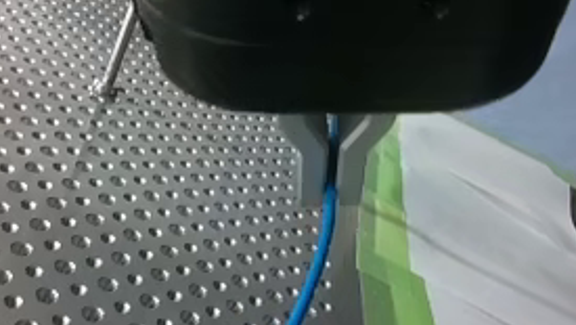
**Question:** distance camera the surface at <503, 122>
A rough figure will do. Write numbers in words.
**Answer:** Ninety-seven centimetres.

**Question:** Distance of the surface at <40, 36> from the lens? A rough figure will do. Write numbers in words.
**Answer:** Forty-five centimetres.

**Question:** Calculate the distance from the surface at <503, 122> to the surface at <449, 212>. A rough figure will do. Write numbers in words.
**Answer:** Forty-seven centimetres.

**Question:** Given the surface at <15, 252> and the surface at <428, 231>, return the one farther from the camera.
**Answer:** The surface at <428, 231>.

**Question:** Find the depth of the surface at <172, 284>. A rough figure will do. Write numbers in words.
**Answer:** Thirty centimetres.

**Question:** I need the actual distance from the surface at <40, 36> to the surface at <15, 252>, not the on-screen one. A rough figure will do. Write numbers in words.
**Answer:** Twenty-two centimetres.

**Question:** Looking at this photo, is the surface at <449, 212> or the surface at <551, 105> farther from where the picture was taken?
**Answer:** The surface at <551, 105>.

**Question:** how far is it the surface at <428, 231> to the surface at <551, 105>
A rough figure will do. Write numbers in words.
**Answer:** Sixty-one centimetres.

